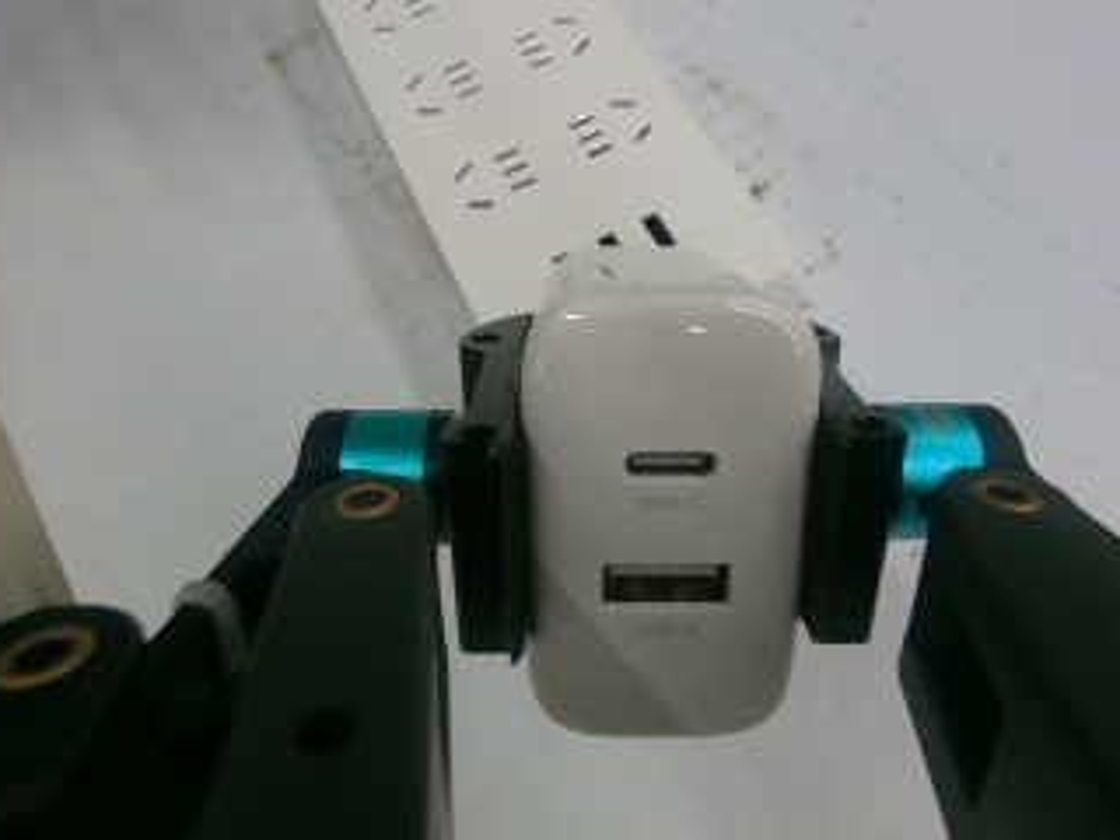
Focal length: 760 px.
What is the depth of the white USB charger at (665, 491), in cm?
9.0
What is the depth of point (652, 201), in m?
0.218
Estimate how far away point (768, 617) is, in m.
0.093
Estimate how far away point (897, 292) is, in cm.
23.4
